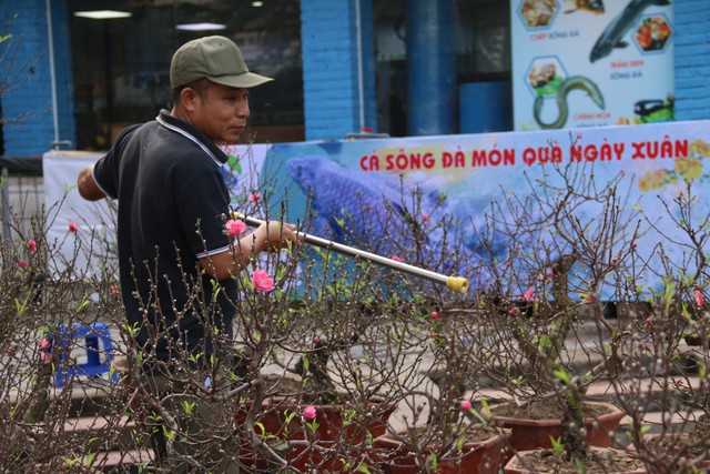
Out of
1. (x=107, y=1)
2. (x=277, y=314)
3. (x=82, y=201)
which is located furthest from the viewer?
(x=107, y=1)

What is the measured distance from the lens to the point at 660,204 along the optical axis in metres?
7.72

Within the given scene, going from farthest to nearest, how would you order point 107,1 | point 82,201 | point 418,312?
1. point 107,1
2. point 82,201
3. point 418,312

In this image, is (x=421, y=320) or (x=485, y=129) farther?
(x=485, y=129)

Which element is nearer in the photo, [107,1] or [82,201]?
[82,201]

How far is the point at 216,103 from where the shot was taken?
3775 mm

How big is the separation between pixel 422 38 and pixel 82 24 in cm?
451

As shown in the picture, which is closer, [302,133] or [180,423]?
[180,423]

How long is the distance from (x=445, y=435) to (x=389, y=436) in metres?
1.51

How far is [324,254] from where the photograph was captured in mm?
3893

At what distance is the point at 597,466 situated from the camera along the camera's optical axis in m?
4.39

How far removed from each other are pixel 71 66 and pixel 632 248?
10757mm

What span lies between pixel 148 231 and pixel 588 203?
15.7ft

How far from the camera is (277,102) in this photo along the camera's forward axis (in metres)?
12.8

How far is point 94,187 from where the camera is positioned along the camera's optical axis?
4.15 metres

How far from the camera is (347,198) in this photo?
28.5ft

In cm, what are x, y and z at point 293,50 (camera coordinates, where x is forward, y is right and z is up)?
(1265, -69, 209)

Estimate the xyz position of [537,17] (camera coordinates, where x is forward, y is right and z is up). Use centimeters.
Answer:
(1132, 183, 221)

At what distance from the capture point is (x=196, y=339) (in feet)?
12.0

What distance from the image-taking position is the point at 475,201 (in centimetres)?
830

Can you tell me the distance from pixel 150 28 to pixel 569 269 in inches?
386

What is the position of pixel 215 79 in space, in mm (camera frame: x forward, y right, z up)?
(3707, -458, 518)

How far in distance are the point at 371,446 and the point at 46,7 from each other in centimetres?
1128
